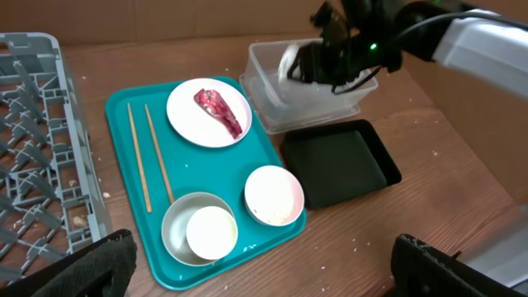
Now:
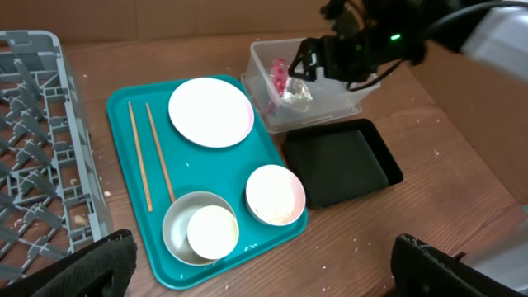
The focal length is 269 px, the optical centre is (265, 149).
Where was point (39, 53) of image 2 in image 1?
[38, 55]
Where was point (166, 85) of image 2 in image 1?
[164, 86]
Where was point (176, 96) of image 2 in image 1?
[174, 98]
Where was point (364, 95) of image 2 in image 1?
[362, 96]
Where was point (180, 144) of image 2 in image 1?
[179, 145]
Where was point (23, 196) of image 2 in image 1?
[22, 198]
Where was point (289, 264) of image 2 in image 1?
[288, 264]
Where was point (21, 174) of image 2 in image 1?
[20, 175]
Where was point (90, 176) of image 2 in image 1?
[89, 177]
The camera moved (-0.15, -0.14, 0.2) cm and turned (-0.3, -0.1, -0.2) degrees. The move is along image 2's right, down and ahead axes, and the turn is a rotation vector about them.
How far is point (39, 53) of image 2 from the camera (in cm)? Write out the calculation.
Same point in image 1: (38, 55)
Lens distortion: small
Corrected for the turn = (38, 55) rotated by (0.3, 0.1, 0.2) degrees = (39, 53)
Shift in x = 39 − 39 = 0 px, too small to triangulate
Depth by eye ≈ 47.8 cm
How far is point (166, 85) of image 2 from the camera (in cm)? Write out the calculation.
Same point in image 1: (164, 86)
Lens distortion: small
Corrected for the turn = (164, 86) rotated by (0.3, 0.1, 0.2) degrees = (165, 84)
Shift in x = 165 − 166 = -1 px, too small to triangulate
Depth by eye ≈ 59.1 cm
